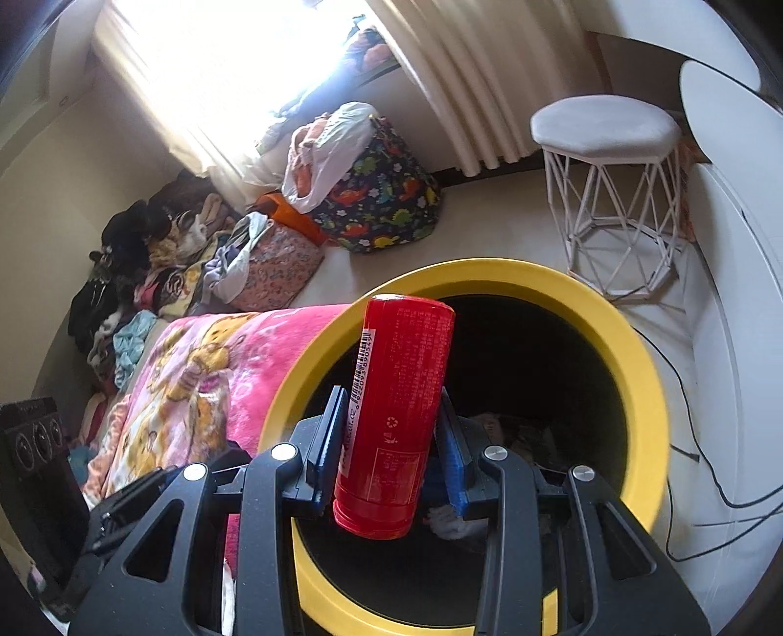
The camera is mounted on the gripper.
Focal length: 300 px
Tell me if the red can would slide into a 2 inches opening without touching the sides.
Yes
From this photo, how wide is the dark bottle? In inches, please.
I can't spot any dark bottle.
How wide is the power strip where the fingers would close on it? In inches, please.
There isn't a power strip in this view.
